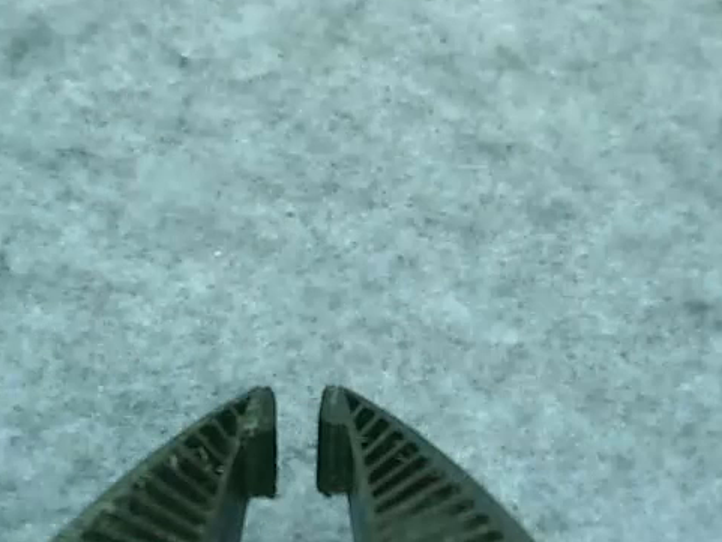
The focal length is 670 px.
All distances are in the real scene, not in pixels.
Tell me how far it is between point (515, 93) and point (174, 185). ~8.4 centimetres
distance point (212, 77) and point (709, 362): ~13.2 centimetres
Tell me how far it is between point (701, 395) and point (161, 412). ~11.9 centimetres
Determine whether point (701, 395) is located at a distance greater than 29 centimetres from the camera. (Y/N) N
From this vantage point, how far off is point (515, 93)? ~16.5 centimetres
